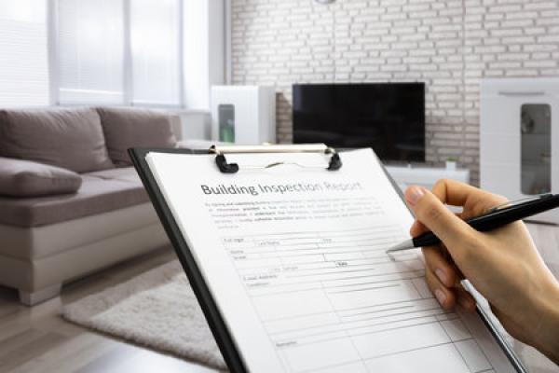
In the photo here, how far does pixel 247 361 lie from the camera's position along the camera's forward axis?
47cm

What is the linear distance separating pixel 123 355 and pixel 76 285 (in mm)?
902

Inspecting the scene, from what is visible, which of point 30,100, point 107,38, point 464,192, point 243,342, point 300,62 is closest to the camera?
point 243,342

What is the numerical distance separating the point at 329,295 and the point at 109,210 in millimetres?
2324

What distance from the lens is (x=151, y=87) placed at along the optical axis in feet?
16.7

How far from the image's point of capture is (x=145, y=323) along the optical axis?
2049 mm

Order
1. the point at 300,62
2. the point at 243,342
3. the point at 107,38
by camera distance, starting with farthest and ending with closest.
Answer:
the point at 300,62 → the point at 107,38 → the point at 243,342

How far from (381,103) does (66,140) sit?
2.89 metres

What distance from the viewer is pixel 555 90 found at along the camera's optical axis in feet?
12.6

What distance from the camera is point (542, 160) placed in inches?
156

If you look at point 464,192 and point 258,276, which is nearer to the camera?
point 258,276

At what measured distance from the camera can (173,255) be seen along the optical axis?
3094 millimetres

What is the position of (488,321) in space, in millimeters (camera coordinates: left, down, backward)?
(-258, 166, -604)

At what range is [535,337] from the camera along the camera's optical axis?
21.0 inches

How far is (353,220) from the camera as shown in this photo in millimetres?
666

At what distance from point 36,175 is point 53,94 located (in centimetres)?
179

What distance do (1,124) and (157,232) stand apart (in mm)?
1104

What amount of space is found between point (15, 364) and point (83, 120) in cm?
198

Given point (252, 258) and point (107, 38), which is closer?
point (252, 258)

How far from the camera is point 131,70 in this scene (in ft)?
15.7

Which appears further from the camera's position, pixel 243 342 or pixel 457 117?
pixel 457 117

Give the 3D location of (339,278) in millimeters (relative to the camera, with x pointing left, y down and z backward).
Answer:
(-72, 109, -584)

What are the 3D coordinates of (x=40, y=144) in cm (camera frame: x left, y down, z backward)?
(145, -26, -298)
